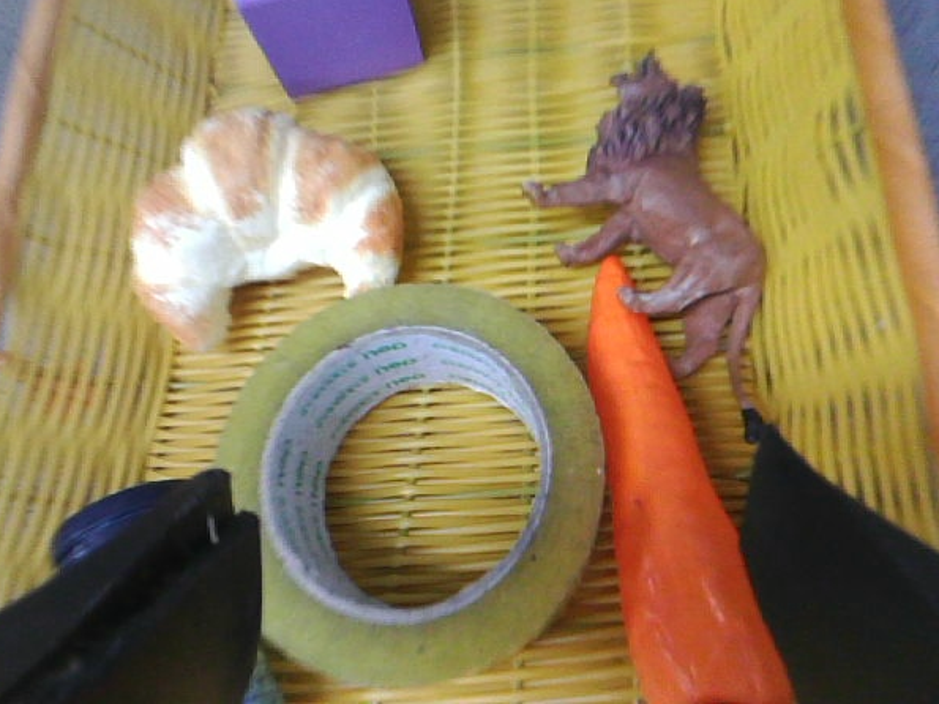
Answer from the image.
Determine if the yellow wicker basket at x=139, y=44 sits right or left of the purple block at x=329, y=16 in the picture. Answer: left
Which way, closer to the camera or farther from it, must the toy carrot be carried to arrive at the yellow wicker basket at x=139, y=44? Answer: farther
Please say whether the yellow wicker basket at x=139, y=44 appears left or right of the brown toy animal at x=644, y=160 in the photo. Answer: left
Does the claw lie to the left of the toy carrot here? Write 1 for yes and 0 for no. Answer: 1
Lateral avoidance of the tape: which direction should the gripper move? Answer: right
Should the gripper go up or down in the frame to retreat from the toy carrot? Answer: up
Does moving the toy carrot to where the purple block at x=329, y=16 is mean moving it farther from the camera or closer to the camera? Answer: farther
